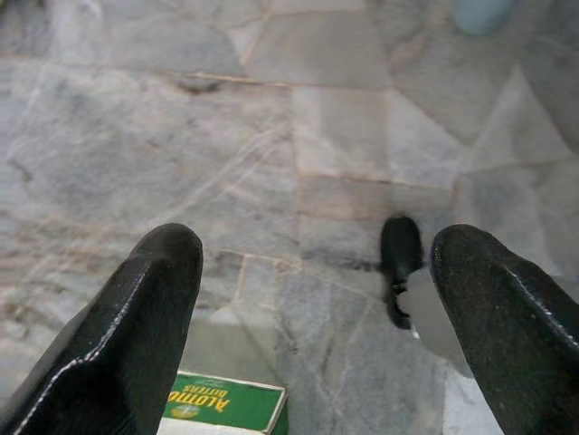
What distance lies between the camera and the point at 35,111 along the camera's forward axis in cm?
77.8

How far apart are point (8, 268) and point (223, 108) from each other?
0.607m

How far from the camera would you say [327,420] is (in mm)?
701

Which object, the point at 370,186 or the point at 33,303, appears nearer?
the point at 370,186

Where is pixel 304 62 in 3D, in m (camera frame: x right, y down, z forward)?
(0.022, -0.279, 0.670)

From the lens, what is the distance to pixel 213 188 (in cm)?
71.1

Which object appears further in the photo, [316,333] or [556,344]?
[316,333]

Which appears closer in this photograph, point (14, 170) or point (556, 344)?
point (556, 344)

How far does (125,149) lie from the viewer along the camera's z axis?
74.2 centimetres

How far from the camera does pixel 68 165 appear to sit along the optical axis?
769mm

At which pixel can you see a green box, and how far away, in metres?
(227, 402), 0.636 metres

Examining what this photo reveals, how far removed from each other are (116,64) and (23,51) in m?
0.227

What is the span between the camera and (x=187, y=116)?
0.715 metres

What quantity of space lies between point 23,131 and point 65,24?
9.55 inches

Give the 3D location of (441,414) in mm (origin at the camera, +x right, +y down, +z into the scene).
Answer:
(270, 357, 660)

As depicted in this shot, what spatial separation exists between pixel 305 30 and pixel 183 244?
2.217 feet

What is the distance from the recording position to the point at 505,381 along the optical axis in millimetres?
72

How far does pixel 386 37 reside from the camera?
0.643 metres
